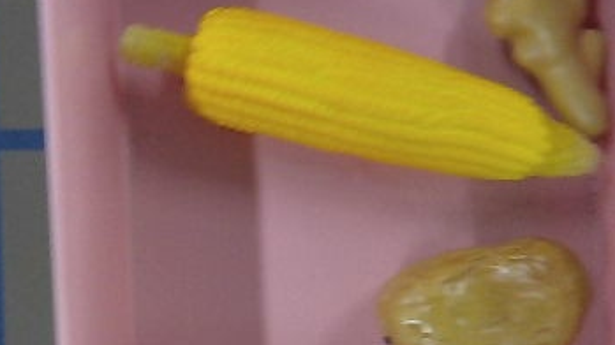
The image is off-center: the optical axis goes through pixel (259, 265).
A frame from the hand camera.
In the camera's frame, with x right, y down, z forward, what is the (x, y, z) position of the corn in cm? 4.7, -6.7, 32.9
